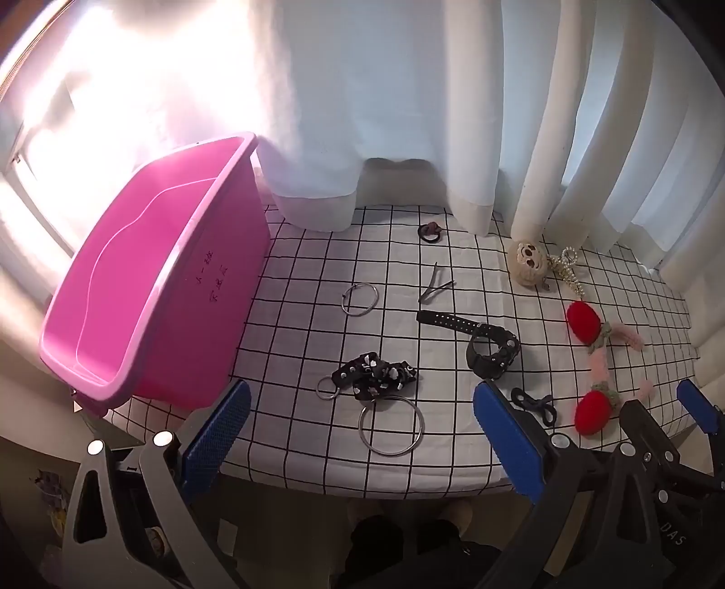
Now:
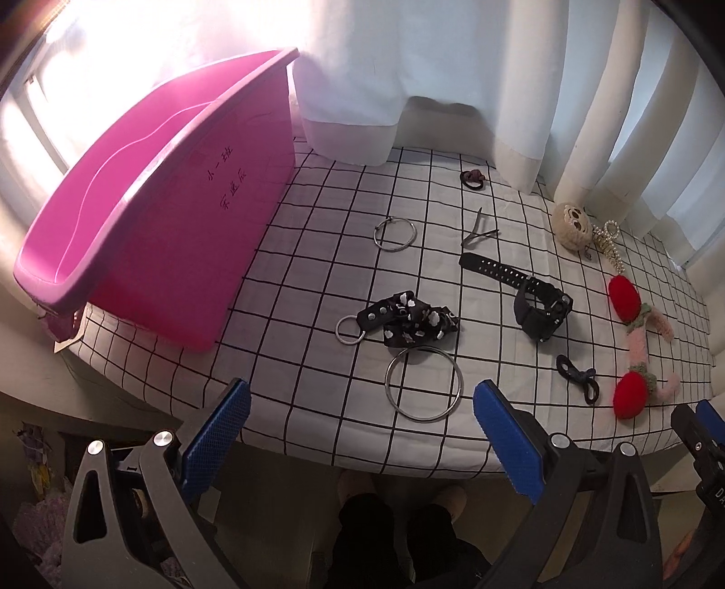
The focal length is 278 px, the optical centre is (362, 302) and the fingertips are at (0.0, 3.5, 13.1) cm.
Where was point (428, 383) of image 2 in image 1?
[394, 425]
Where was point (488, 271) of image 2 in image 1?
[443, 323]
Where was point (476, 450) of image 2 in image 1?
[440, 475]
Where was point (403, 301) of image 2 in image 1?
[366, 362]
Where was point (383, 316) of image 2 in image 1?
[352, 374]
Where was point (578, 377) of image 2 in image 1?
[533, 405]
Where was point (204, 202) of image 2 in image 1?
[198, 300]
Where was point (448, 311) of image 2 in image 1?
[407, 365]
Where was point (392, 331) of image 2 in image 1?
[359, 388]
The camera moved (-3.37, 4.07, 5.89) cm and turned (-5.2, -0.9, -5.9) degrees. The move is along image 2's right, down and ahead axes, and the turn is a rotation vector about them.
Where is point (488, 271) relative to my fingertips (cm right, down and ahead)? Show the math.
In image 1: (443, 323)
Lens distortion: too large to triangulate
Depth ≈ 28.8 cm
Right of the camera ≈ 14.0 cm
Down from the camera ≈ -3.5 cm
Offset = (right, down, depth) - fingertips = (14.0, -3.5, 28.8) - (0.0, 3.5, 13.1) = (14.0, -7.0, 15.7) cm
Would closing now pinch that exact spot? no
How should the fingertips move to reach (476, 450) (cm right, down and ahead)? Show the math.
In image 1: (440, 475)
Lens distortion: too large to triangulate
Depth ≈ 21.6 cm
Right of the camera ≈ 10.5 cm
Down from the camera ≈ 13.7 cm
Offset = (right, down, depth) - fingertips = (10.5, 13.7, 21.6) - (0.0, 3.5, 13.1) = (10.5, 10.2, 8.5) cm
Would closing now pinch that exact spot? no
